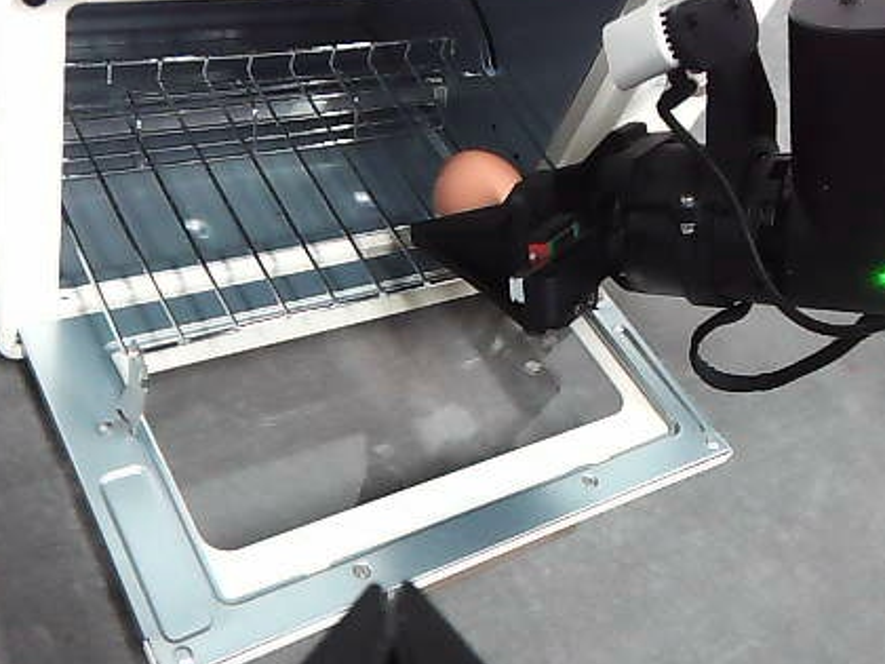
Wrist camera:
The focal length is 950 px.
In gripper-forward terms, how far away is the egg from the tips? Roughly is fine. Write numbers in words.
fifteen inches
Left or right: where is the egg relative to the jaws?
right
